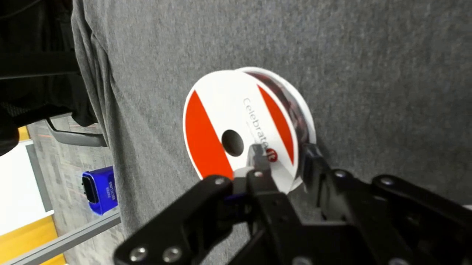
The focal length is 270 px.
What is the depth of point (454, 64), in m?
0.122
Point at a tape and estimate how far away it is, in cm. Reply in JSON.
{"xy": [246, 109], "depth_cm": 16.6}
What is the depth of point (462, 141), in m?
0.127
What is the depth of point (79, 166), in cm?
261.0
